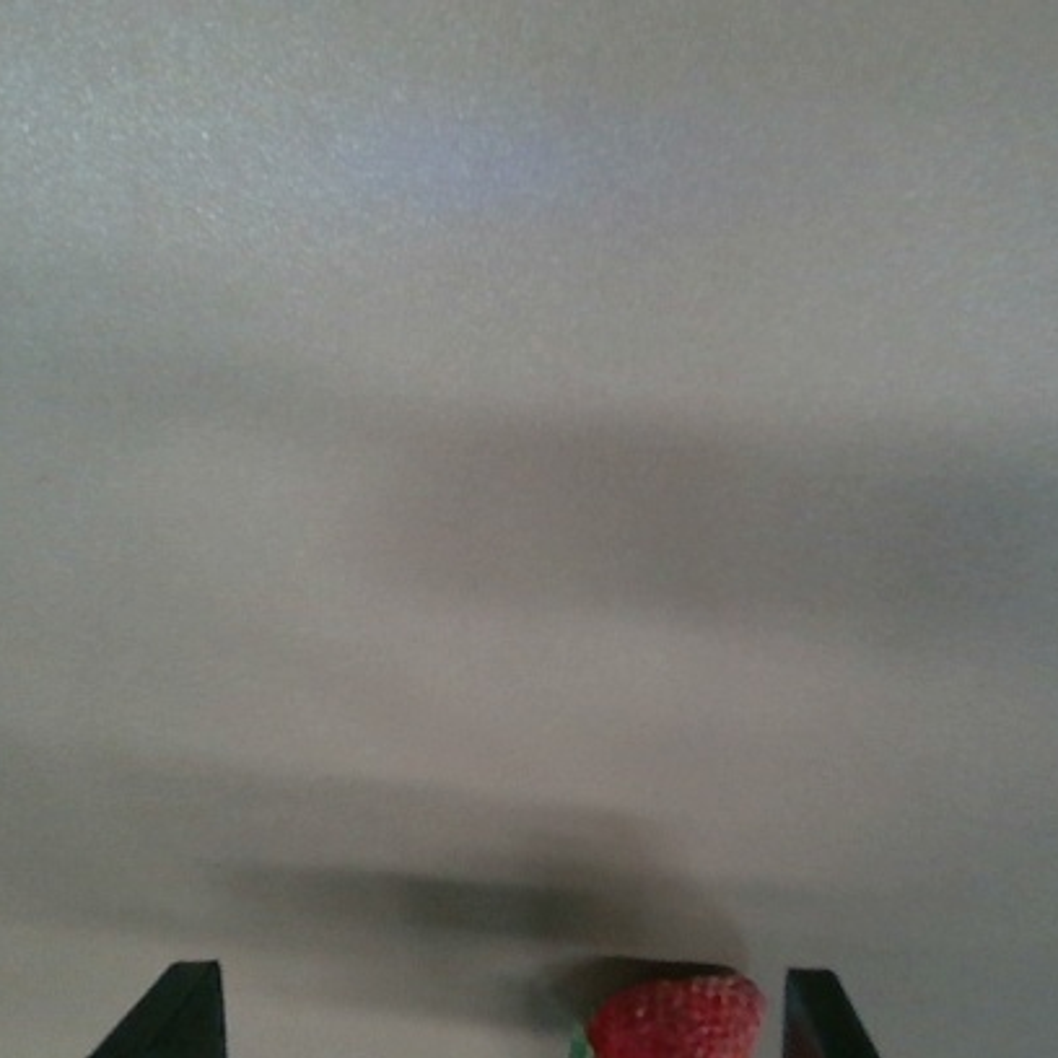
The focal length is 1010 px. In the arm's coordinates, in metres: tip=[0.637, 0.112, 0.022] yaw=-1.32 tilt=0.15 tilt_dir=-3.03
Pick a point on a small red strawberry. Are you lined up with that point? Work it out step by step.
Small red strawberry: pixel (662, 1056)
Going straight down, the gripper lands at: (522, 912)
Error right in the image ~ 0.025 m
Error up in the image ~ -0.016 m
Image right, in the arm's axes = (cos(yaw), sin(yaw)) = (cos(-1.32), sin(-1.32)) = (0.248, -0.969)
Image up, in the arm's axes = (-sin(yaw), cos(yaw)) = (0.969, 0.248)
Move = error right * image right + error up * image up = 0.025 * (0.248, -0.969) + (-0.016) * (0.969, 0.248) = (-0.009, -0.028) m
Target = tip + move = (0.637, 0.112) + (-0.009, -0.028) = (0.628, 0.084) m
Length of the move = sqrt((-0.009)**2 + (-0.028)**2) = 0.029 m
Lined up (within 0.02 m)? 0.029 >= 0.02, so no
